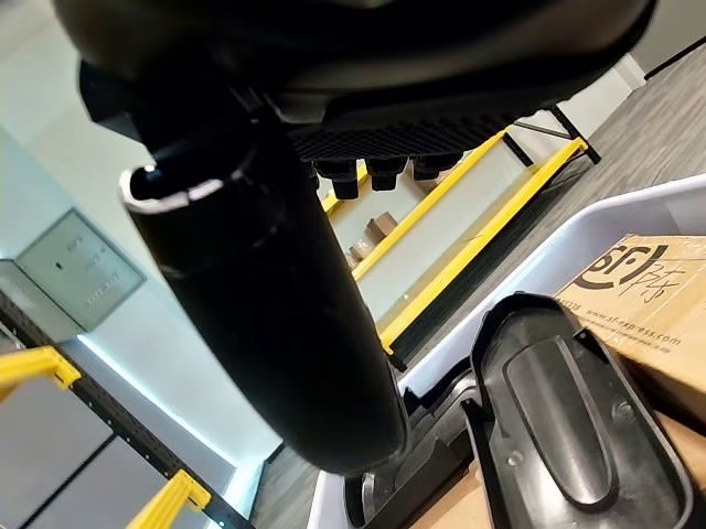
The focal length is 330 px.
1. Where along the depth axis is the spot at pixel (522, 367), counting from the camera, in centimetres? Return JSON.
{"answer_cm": 36.6}
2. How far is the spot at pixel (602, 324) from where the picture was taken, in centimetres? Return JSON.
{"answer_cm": 31.3}
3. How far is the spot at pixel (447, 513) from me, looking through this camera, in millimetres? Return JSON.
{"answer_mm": 340}
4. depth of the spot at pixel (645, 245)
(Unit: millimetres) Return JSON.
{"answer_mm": 343}
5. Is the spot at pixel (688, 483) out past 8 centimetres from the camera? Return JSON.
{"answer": true}
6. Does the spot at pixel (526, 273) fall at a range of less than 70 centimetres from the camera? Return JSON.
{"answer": true}
